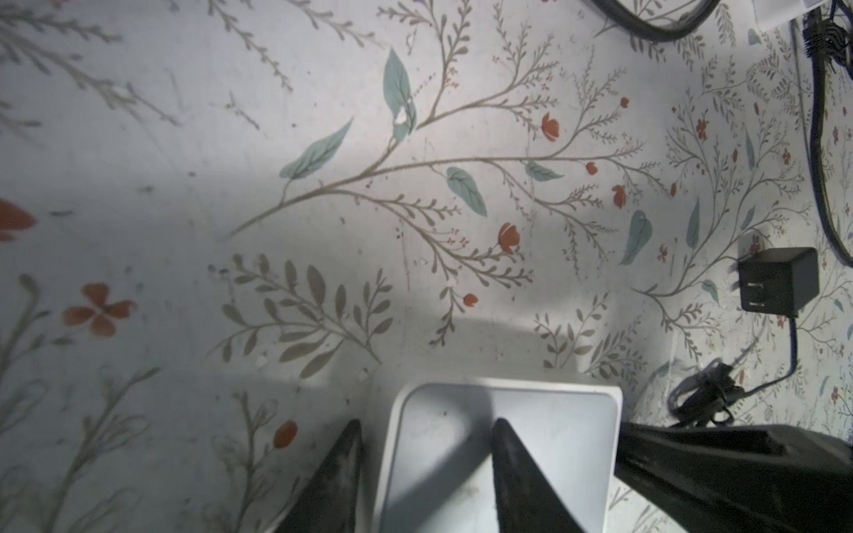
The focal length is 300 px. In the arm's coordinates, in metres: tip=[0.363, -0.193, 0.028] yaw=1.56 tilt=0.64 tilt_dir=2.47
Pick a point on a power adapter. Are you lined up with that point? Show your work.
Power adapter: at (778, 281)
Going straight down, the gripper lands at: (423, 440)
Offset right in the picture ≈ 0.267 m
Offset up in the picture ≈ 0.044 m
Picture right, in the arm's axes = (cos(yaw), sin(yaw)) = (cos(1.56), sin(1.56)) = (0.011, 1.000)
Picture up, in the arm's axes = (-sin(yaw), cos(yaw)) = (-1.000, 0.011)
Move = offset right · picture right + offset up · picture up = 0.267 · (0.011, 1.000) + 0.044 · (-1.000, 0.011) = (-0.041, 0.267) m
New position = tip + move = (0.363, -0.193) + (-0.041, 0.267) = (0.322, 0.074) m
Distance to move = √((-0.041)² + 0.267²) = 0.270 m
Lined up (within 0.02 m)? 0.270 ≥ 0.02, so no
